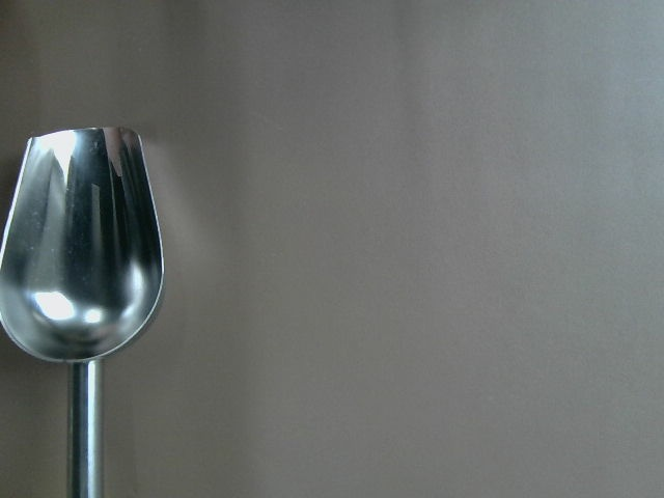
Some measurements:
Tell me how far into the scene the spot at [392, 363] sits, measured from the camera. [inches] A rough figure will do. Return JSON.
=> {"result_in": 12}
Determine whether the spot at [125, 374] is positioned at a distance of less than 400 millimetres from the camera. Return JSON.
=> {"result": true}
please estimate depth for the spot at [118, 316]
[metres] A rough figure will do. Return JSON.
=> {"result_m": 0.29}
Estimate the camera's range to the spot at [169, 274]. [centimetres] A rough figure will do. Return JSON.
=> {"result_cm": 31}
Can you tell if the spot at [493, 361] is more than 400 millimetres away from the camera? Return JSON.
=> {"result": false}
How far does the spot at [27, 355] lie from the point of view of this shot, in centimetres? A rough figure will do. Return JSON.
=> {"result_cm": 31}
